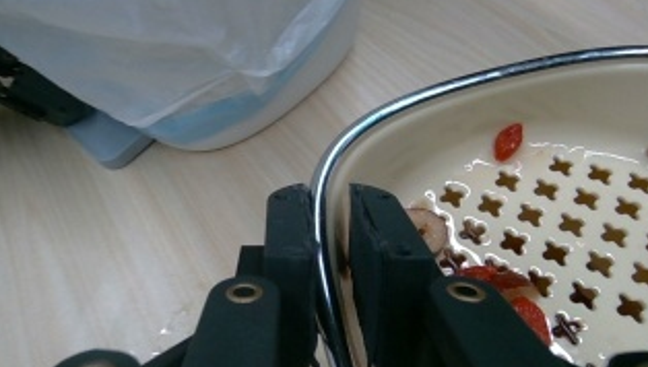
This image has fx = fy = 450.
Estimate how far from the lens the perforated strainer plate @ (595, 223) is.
approx. 5.3 inches

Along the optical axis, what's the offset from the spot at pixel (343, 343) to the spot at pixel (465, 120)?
approx. 2.1 inches

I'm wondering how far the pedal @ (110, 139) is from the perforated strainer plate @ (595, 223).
approx. 9.7 inches

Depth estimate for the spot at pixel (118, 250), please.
approx. 9.3 inches

